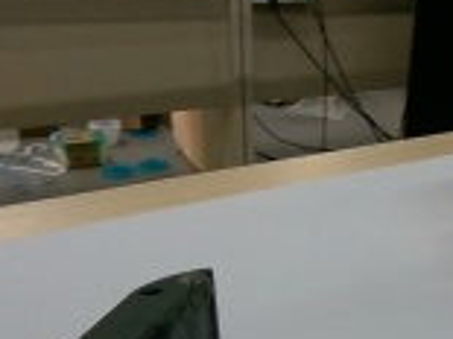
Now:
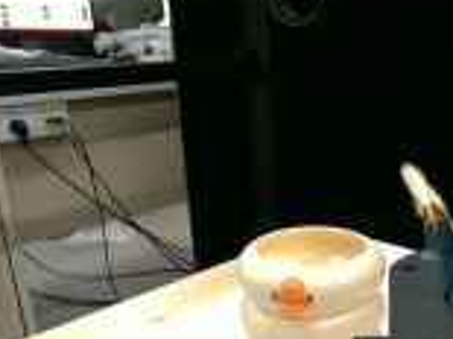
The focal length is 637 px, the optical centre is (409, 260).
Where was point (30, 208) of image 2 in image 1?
[268, 70]
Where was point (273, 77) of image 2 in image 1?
out of view
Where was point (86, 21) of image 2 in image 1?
out of view
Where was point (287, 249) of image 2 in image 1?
out of view
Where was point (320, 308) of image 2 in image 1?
out of view
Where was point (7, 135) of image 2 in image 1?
out of view
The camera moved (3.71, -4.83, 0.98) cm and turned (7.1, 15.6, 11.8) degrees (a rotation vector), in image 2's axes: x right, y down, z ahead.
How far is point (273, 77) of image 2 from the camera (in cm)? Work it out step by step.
Same point in image 1: out of view, so can't triangulate
Depth by eye ≈ 144.5 cm
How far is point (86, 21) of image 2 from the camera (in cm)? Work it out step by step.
Same point in image 1: out of view, so can't triangulate
Depth by eye ≈ 191.4 cm
